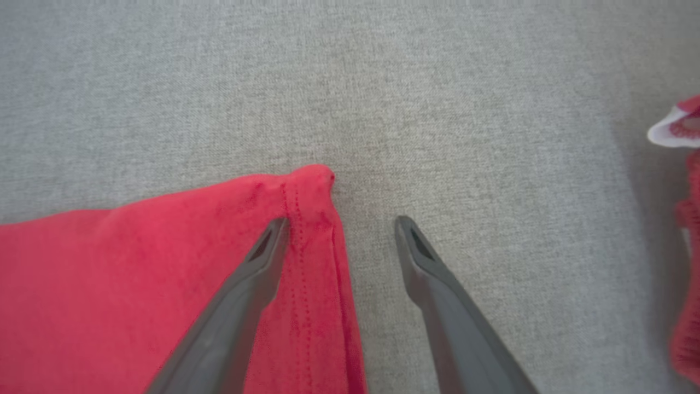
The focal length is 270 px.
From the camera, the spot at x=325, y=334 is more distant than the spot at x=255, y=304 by 2.3 centimeters.
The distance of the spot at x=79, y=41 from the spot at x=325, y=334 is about 18.3 centimeters.
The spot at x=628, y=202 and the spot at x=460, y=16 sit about 11.3 centimeters from each other.
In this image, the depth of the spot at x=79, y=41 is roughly 12.4 centimeters.
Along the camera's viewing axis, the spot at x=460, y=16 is 12.5 centimeters out.
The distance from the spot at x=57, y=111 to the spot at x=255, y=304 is 13.5 centimeters.
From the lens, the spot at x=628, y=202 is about 10.8 centimeters away.
